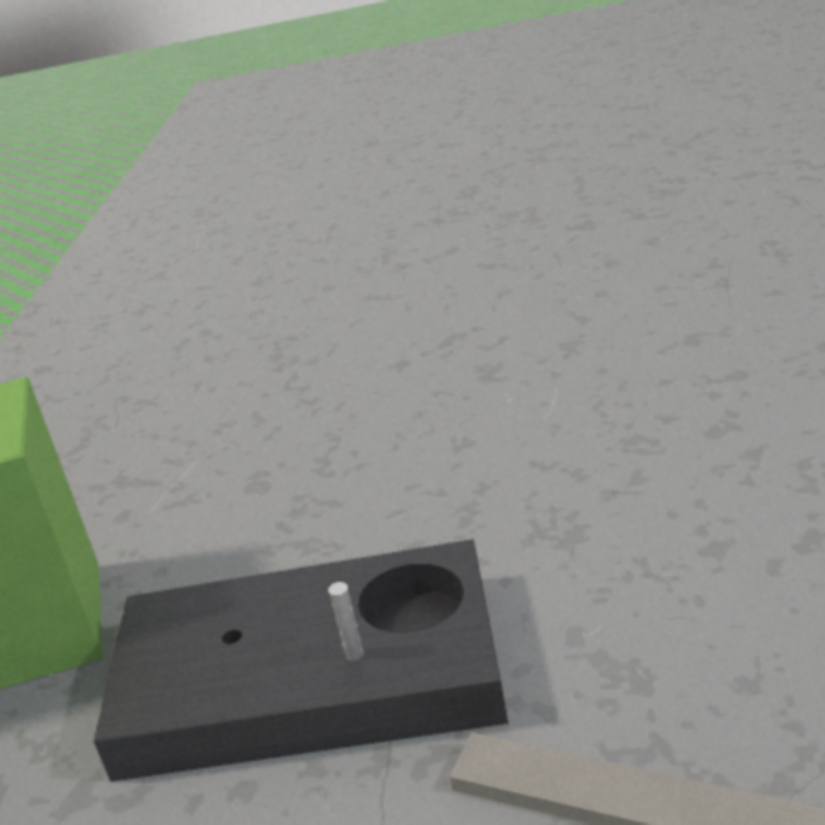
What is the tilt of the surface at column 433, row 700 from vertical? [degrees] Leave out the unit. 0
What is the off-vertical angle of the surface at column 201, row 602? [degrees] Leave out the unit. 90
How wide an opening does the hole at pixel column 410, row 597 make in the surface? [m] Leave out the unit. 0.030
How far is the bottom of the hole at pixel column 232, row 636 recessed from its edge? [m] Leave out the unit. 0.004
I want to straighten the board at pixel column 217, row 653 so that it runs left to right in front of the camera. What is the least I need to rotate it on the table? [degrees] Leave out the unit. 4
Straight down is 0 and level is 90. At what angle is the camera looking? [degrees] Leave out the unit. 60
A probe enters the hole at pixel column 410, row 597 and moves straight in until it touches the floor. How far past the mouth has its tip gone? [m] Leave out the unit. 0.010
